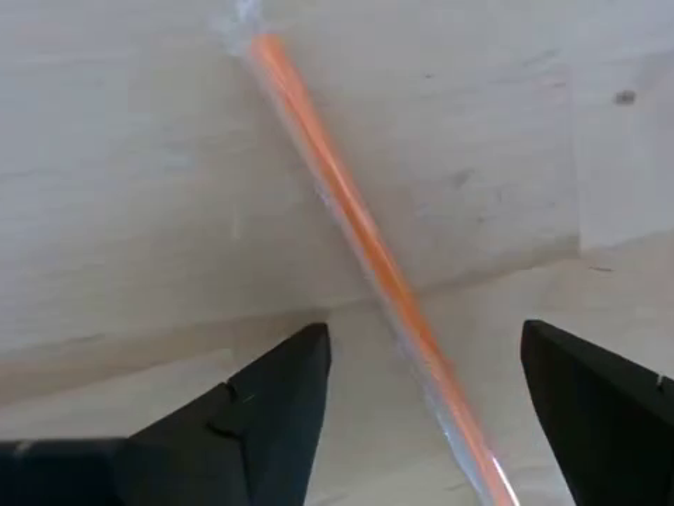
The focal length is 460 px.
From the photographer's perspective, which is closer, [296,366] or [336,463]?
[296,366]

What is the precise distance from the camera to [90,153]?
92 mm

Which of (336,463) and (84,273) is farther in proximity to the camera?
(336,463)

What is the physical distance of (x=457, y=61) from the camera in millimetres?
98

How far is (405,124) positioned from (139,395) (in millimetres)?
84

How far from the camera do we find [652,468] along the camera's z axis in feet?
0.190

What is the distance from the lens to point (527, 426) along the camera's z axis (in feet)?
0.408

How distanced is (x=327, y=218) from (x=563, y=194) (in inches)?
2.35

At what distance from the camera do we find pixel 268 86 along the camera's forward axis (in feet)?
0.308

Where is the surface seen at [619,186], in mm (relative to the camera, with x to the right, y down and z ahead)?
(73, -17, 111)

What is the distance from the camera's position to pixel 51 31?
0.284ft

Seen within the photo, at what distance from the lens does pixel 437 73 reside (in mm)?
98

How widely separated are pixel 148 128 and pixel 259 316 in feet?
0.148

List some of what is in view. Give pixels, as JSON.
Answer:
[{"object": "clear wrapper", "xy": [346, 211]}]

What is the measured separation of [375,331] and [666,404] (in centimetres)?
6.3

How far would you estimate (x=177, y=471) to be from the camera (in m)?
0.046

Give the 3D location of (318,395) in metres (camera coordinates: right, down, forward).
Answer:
(-0.004, 0.029, 0.094)
